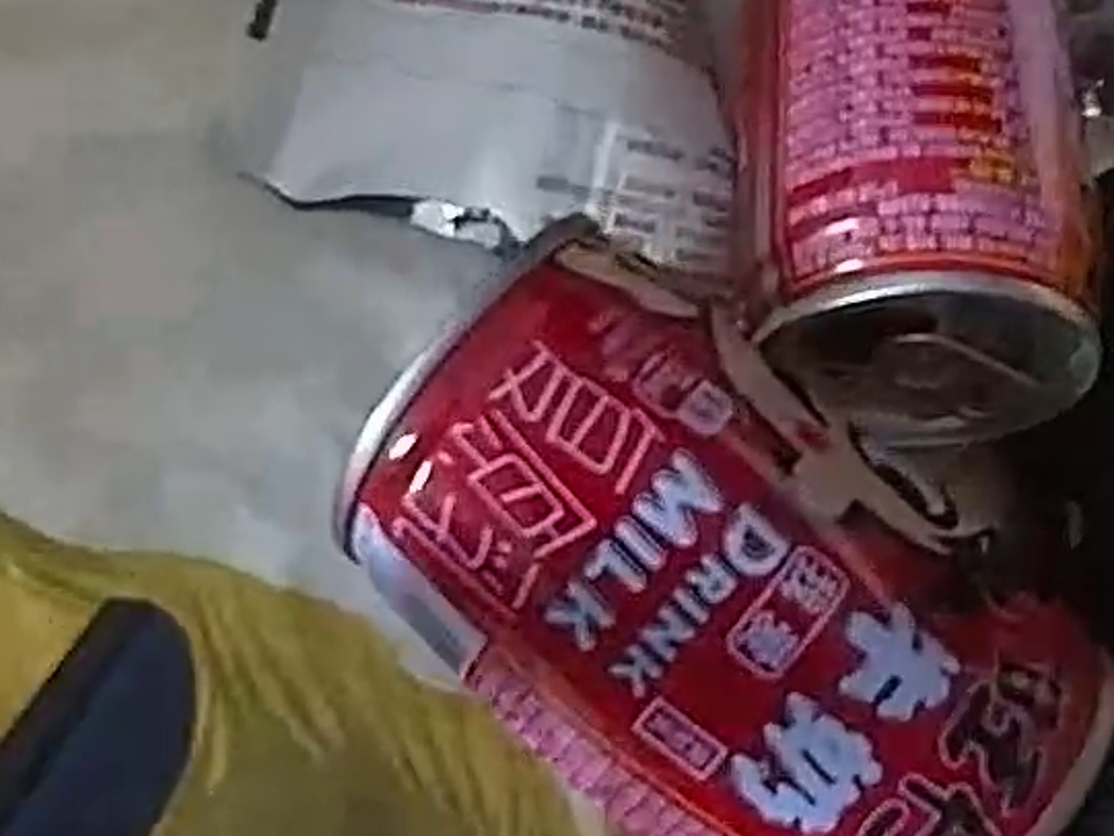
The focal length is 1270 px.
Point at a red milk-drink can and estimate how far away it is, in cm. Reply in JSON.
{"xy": [647, 554], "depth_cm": 12.4}
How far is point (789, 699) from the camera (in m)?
0.12
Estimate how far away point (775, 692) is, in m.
0.12
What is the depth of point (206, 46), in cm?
19.2
